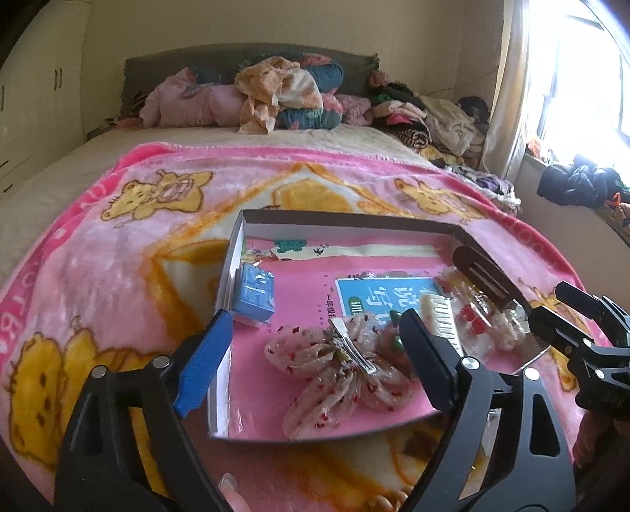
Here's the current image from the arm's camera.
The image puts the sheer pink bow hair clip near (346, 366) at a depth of 133 millimeters.
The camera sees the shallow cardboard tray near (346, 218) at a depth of 285 millimeters.
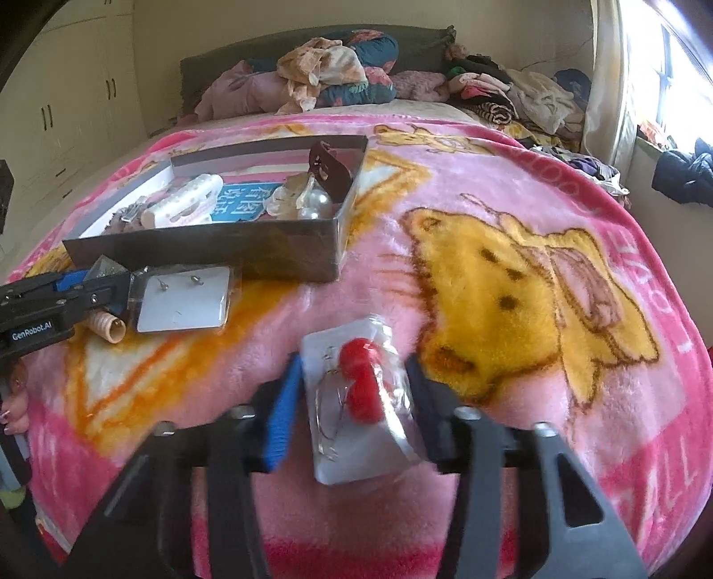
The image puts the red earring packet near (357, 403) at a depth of 89 millimeters.
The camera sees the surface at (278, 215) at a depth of 164 millimeters.
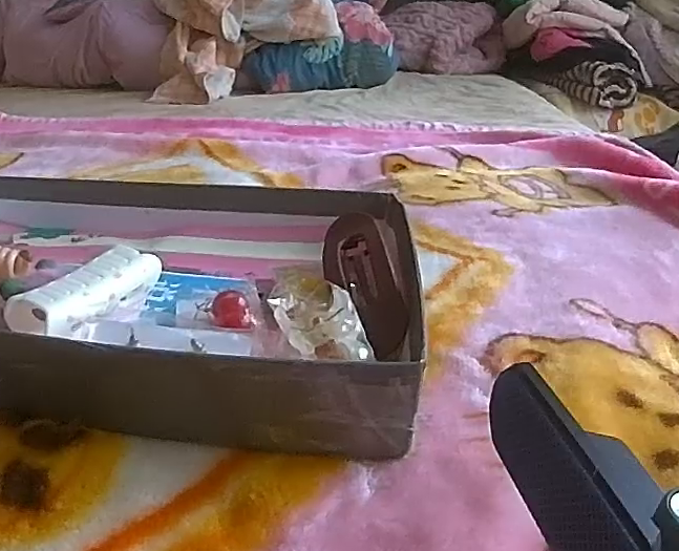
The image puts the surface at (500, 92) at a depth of 1278 millimeters.
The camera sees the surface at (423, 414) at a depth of 251 millimeters.
